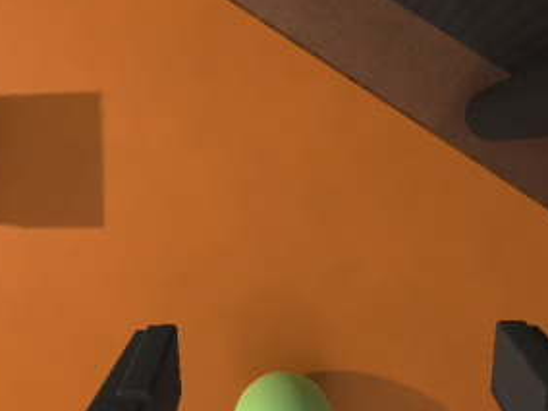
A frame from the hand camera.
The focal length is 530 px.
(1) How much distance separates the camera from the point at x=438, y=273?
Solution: Close to 0.222 metres.
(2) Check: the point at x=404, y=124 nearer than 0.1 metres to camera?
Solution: No
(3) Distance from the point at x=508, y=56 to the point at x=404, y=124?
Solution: About 0.675 metres.
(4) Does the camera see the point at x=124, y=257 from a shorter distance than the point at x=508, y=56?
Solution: Yes
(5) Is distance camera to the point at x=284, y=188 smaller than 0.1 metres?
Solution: No
